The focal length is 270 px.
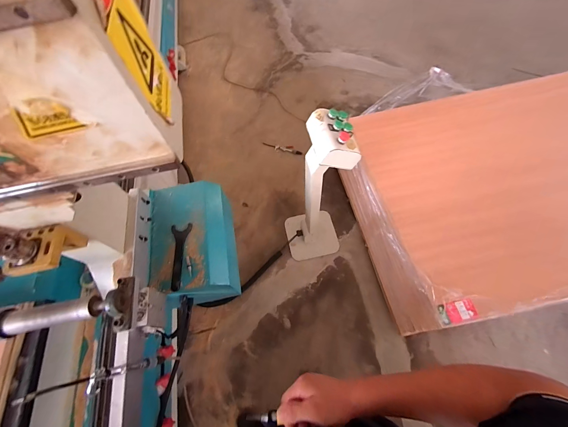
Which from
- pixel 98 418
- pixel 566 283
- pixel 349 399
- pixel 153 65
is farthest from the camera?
pixel 566 283

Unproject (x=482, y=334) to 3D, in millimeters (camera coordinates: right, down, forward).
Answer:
(1100, 668, 1481)

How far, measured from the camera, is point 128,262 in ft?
2.498

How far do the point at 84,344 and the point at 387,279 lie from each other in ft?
4.425

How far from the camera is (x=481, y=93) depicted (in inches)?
74.66

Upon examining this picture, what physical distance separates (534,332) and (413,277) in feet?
2.861

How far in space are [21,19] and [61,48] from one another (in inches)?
1.60

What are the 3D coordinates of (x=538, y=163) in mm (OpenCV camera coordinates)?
(1598, -313, 1681)

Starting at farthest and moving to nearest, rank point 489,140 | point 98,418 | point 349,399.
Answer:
point 489,140
point 98,418
point 349,399

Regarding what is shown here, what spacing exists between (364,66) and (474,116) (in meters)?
1.113

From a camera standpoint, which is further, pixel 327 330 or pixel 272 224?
pixel 272 224

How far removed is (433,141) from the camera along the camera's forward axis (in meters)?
1.798

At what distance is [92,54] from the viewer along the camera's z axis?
12.01 inches

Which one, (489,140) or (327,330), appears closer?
(327,330)

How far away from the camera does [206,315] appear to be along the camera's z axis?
5.120 ft

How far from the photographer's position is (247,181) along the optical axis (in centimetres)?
198.3

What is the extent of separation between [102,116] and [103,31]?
0.111 metres

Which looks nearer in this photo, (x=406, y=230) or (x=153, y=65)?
(x=153, y=65)

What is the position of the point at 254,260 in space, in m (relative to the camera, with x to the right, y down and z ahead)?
(-0.188, 0.296, 1.676)

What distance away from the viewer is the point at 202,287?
85.7 cm

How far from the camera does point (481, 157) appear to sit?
174.0cm

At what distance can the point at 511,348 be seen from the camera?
144.2 cm

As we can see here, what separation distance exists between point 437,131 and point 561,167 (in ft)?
2.428
